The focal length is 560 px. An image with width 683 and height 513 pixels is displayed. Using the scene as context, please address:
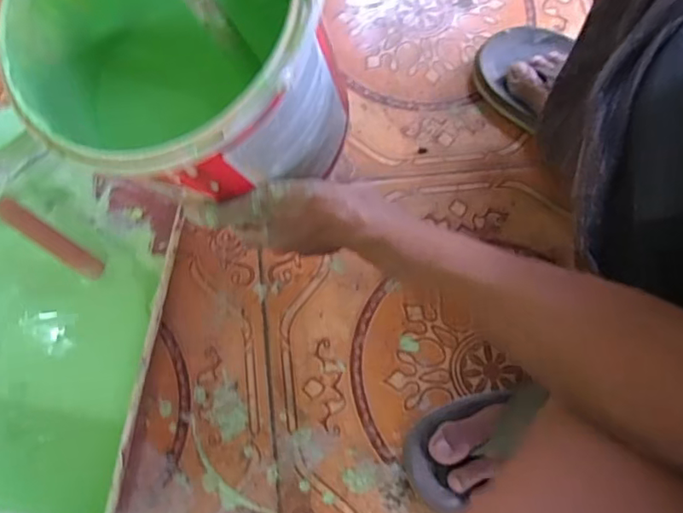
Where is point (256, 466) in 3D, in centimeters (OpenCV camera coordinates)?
(-7.6, 18.5, 48.5)

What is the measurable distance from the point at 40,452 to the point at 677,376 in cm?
45.3

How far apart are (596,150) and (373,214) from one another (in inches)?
5.35

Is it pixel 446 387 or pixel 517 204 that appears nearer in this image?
pixel 446 387

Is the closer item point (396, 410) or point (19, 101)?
point (19, 101)

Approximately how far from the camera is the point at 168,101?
1.383 ft

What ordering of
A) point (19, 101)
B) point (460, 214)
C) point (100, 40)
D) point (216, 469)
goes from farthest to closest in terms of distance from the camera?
point (460, 214)
point (216, 469)
point (100, 40)
point (19, 101)

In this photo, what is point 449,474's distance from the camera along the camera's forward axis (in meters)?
0.47

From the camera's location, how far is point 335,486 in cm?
48.7

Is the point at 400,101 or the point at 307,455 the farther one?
the point at 400,101

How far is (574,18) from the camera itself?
2.158 ft

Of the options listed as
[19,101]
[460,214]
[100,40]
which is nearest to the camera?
[19,101]

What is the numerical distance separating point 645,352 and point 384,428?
0.28 metres

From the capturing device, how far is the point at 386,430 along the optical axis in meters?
0.51

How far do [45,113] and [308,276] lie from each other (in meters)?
0.29

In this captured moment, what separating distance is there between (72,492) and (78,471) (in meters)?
0.02

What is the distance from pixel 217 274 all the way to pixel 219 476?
0.18 metres

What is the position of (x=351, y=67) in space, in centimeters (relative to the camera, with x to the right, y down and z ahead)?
(0.9, -20.5, 61.7)

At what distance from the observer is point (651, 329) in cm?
27.8

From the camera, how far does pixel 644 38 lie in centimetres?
35.5

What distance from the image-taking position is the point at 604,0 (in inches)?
15.88

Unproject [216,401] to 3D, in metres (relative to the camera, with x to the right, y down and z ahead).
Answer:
(-0.115, 0.132, 0.500)

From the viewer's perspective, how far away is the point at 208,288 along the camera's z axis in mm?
533
